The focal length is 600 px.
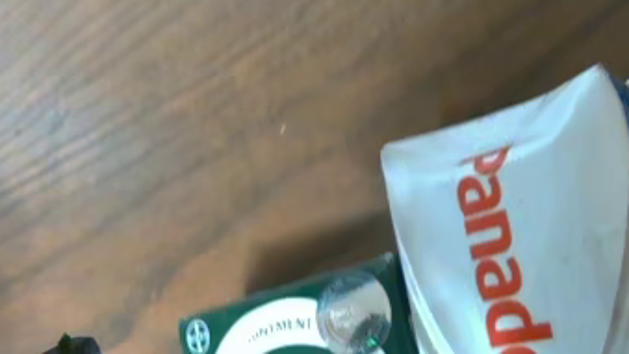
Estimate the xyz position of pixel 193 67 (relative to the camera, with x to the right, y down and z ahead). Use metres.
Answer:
(-0.037, -0.035, 0.197)

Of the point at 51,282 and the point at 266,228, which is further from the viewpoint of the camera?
the point at 51,282

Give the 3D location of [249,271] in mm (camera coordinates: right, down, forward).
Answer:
(-17, 27, 175)

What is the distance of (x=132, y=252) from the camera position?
0.677 ft

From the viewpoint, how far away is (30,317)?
0.238 m

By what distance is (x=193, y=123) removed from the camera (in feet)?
0.639

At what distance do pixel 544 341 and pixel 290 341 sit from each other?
5.1 cm

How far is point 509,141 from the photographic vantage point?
9.6 centimetres

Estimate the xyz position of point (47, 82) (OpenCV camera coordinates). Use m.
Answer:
(-0.101, -0.036, 0.246)

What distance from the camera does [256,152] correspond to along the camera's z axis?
6.99 inches

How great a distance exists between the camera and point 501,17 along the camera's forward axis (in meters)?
0.136

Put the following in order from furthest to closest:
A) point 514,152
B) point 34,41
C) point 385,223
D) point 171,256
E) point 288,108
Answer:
point 34,41, point 171,256, point 288,108, point 385,223, point 514,152

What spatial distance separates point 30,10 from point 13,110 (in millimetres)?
41

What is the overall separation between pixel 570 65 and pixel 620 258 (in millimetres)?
55

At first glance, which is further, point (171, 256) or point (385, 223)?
point (171, 256)

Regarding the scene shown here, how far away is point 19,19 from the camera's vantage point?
0.860ft

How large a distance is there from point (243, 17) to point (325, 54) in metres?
0.035

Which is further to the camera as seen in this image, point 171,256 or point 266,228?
point 171,256

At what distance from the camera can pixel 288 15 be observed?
6.92 inches

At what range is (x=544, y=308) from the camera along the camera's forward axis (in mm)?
90

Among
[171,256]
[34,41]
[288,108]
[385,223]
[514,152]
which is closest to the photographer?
[514,152]

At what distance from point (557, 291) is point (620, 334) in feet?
0.036

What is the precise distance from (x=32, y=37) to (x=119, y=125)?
0.229 ft
